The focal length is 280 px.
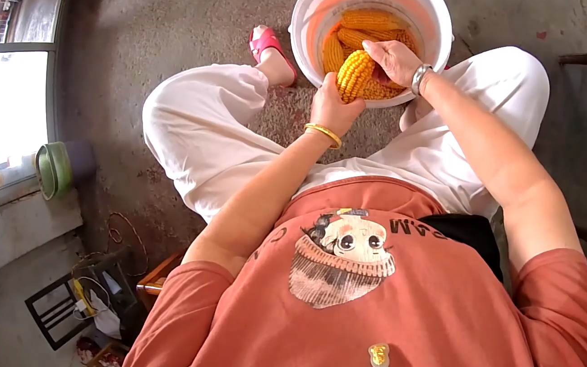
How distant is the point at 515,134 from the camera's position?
26.3cm

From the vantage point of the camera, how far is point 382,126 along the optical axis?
2.611ft

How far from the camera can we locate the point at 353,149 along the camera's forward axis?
0.841 meters

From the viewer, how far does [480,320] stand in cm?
15.0

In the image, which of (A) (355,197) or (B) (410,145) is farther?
(B) (410,145)

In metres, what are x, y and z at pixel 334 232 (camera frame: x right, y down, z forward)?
(0.039, 0.047, 0.265)

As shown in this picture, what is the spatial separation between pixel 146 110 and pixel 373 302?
0.490m

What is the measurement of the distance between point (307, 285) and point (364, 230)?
80 mm

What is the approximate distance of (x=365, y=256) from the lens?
231 mm

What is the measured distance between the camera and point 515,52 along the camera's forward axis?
0.290 meters

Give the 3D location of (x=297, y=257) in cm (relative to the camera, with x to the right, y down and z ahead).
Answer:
(0.2, 6.7, 24.8)

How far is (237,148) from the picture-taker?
47.6 cm

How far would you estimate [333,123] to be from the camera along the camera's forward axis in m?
0.401

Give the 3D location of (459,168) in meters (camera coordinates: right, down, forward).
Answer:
(0.243, -0.023, 0.358)

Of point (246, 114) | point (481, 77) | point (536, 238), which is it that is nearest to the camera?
point (536, 238)

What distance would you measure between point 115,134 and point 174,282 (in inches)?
41.96

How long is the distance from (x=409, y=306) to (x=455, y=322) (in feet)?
0.125

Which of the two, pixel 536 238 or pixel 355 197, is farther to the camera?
pixel 355 197

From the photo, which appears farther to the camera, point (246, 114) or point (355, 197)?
point (246, 114)

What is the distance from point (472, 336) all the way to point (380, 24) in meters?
0.703

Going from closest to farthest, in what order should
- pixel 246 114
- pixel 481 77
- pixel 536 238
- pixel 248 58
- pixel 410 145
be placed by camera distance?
pixel 536 238, pixel 481 77, pixel 410 145, pixel 246 114, pixel 248 58

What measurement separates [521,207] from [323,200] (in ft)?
0.811

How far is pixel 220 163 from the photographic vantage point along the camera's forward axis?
17.88 inches
